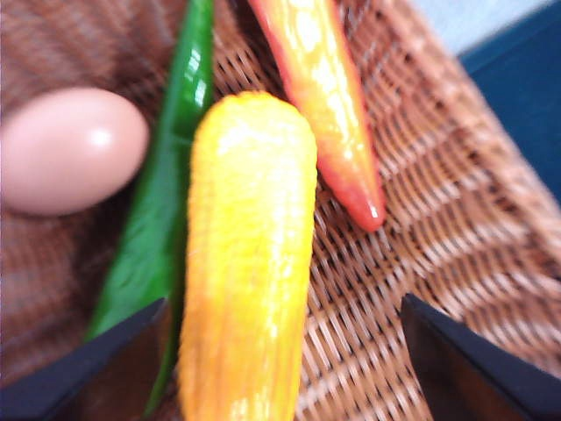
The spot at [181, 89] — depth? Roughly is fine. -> 6 inches
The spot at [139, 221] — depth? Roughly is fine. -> 6 inches
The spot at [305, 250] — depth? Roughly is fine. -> 5 inches
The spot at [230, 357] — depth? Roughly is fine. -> 5 inches
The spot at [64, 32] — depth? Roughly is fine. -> 7 inches
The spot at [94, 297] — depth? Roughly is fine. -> 7 inches
